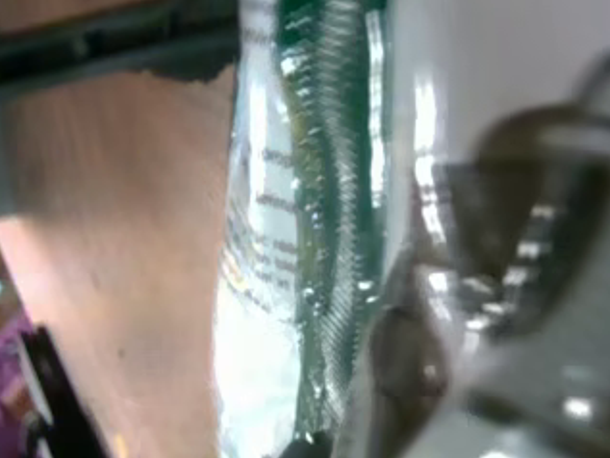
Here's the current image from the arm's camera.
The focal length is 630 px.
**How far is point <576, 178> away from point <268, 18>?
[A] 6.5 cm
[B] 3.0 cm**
[A]

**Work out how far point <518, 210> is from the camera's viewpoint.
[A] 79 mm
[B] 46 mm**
[A]

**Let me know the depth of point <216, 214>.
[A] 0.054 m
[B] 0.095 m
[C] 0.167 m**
[C]

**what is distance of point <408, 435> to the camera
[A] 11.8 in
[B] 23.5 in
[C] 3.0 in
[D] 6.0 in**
[C]

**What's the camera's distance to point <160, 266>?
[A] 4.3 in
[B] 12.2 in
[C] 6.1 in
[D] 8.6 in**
[D]

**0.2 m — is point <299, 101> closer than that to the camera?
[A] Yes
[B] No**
[A]

